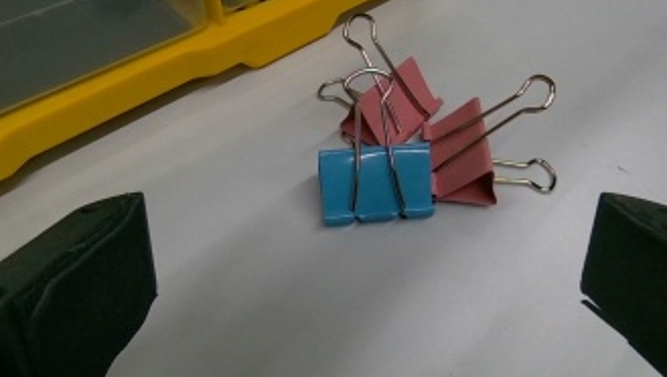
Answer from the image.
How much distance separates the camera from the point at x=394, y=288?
The point at x=394, y=288 sits about 15.0 centimetres away.
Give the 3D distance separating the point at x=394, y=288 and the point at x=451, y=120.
Roughly 7.8 centimetres in a straight line.
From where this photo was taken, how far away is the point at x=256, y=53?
About 22.0 centimetres from the camera.
